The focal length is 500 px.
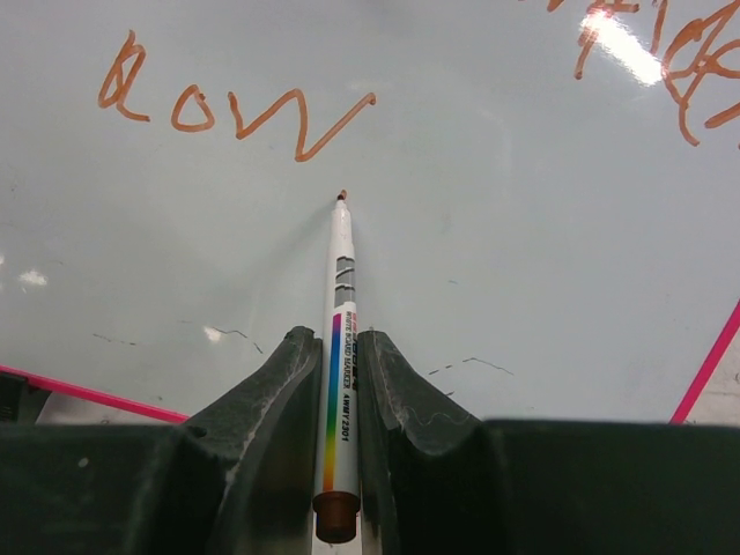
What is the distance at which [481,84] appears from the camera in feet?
0.638

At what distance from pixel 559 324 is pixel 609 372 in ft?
0.103

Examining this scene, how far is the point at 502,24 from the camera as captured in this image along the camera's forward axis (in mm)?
189

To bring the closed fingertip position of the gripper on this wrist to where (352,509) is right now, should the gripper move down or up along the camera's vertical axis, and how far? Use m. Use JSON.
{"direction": "down", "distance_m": 0.029}

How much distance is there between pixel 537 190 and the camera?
207mm

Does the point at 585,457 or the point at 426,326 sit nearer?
the point at 585,457

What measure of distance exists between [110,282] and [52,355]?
47 millimetres

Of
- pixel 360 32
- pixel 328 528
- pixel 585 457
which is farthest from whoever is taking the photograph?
pixel 360 32

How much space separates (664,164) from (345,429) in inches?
6.80

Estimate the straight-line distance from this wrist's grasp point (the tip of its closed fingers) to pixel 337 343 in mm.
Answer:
12

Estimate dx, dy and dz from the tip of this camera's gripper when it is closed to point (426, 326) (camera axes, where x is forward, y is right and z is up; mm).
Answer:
(72, 34, -3)

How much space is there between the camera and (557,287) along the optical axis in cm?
22.0

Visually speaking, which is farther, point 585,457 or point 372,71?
point 372,71

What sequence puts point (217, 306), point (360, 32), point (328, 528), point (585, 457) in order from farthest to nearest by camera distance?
point (217, 306)
point (360, 32)
point (328, 528)
point (585, 457)

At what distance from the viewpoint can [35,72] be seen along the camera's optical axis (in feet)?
0.618

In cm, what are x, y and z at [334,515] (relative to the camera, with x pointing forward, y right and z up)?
(9.9, -0.7, -4.7)

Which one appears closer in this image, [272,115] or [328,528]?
[328,528]

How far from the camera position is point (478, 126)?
0.199m

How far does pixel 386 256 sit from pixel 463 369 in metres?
0.064

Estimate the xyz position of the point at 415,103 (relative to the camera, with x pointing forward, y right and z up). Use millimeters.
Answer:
(195, 18, 68)

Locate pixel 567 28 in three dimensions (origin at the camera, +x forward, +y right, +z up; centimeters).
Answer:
(19.0, 7.4, 9.4)

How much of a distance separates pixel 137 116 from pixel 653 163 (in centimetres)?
20.7

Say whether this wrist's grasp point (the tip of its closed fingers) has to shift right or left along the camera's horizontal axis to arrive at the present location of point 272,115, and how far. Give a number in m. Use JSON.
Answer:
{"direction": "left", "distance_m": 0.029}

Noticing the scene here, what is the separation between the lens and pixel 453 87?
0.638 feet

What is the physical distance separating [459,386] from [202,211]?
136 mm

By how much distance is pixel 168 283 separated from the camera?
0.693 ft

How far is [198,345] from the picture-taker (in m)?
0.220
